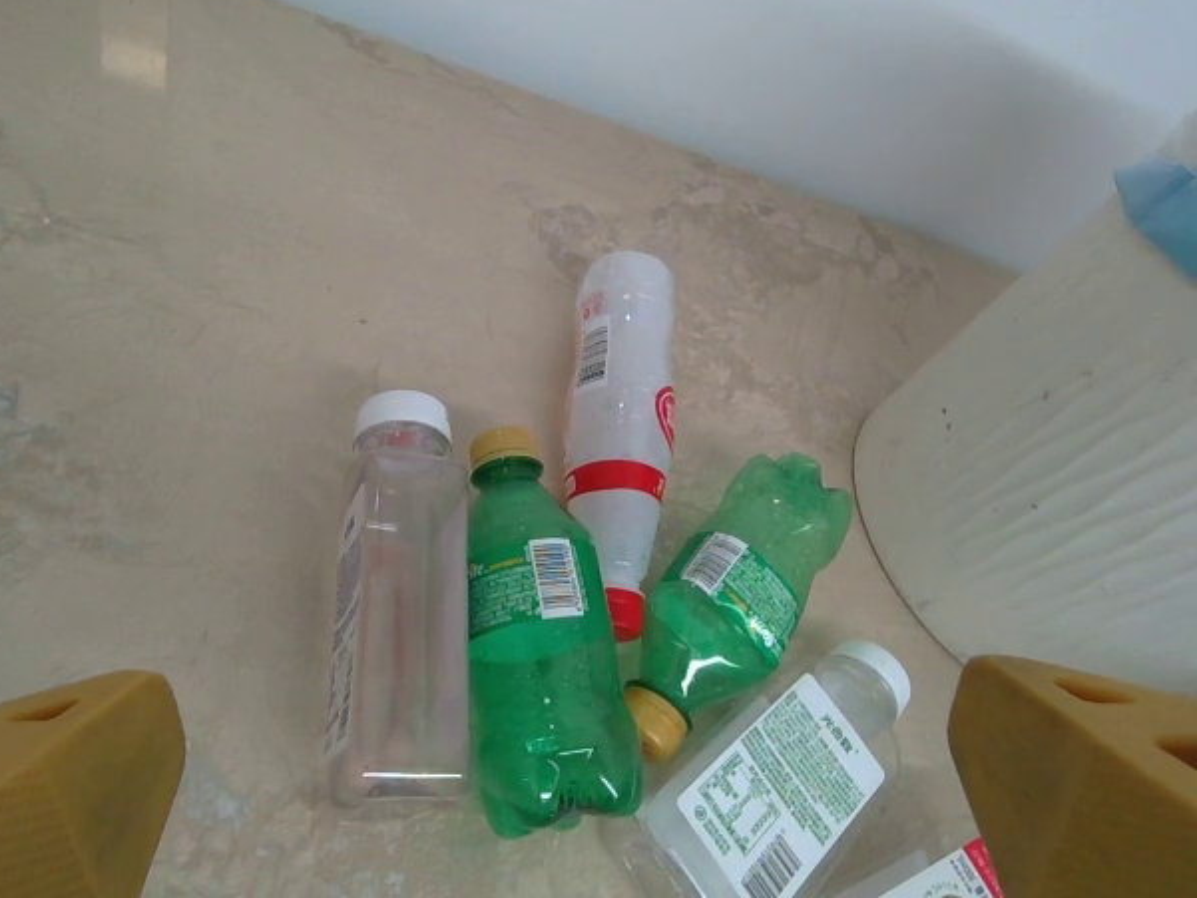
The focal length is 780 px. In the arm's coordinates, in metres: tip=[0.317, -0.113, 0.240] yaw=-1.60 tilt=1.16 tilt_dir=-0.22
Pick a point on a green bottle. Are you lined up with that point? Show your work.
Green bottle: pixel (552, 727)
Where the gripper would land if it went straight down: (279, 896)
Offset right in the image ~ 0.074 m
Offset up in the image ~ 0.050 m
Image right, in the arm's axes = (cos(yaw), sin(yaw)) = (cos(-1.60), sin(-1.60)) = (-0.029, -1.000)
Image up, in the arm's axes = (-sin(yaw), cos(yaw)) = (1.000, -0.029)
Move = offset right * image right + offset up * image up = 0.074 * (-0.029, -1.000) + 0.050 * (1.000, -0.029) = (0.048, -0.075) m
Goal = tip + move = (0.317, -0.113) + (0.048, -0.075) = (0.365, -0.188) m
Length of the move = sqrt(0.048**2 + (-0.075)**2) = 0.089 m
Lined up (within 0.02 m)? 0.089 >= 0.02, so no
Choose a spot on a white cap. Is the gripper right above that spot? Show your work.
White cap: pixel (393, 405)
Where the gripper would land if it went straight down: (279, 896)
Offset right in the image ~ 0.000 m
Offset up in the image ~ 0.170 m
Image right, in the arm's axes = (cos(yaw), sin(yaw)) = (cos(-1.60), sin(-1.60)) = (-0.029, -1.000)
Image up, in the arm's axes = (-sin(yaw), cos(yaw)) = (1.000, -0.029)
Move = offset right * image right + offset up * image up = 0.000 * (-0.029, -1.000) + 0.170 * (1.000, -0.029) = (0.170, -0.005) m
Goal = tip + move = (0.317, -0.113) + (0.170, -0.005) = (0.487, -0.118) m
Length of the move = sqrt(0.170**2 + (-0.005)**2) = 0.170 m
Lined up (within 0.02 m)? 0.170 >= 0.02, so no
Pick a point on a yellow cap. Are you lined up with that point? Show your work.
Yellow cap: pixel (660, 719)
Where the gripper would land if it went straight down: (279, 896)
Offset right in the image ~ 0.129 m
Offset up in the image ~ 0.066 m
Image right, in the arm's axes = (cos(yaw), sin(yaw)) = (cos(-1.60), sin(-1.60)) = (-0.029, -1.000)
Image up, in the arm's axes = (-sin(yaw), cos(yaw)) = (1.000, -0.029)
Move = offset right * image right + offset up * image up = 0.129 * (-0.029, -1.000) + 0.066 * (1.000, -0.029) = (0.062, -0.131) m
Goal = tip + move = (0.317, -0.113) + (0.062, -0.131) = (0.379, -0.244) m
Length of the move = sqrt(0.062**2 + (-0.131)**2) = 0.145 m
Lined up (within 0.02 m)? 0.145 >= 0.02, so no
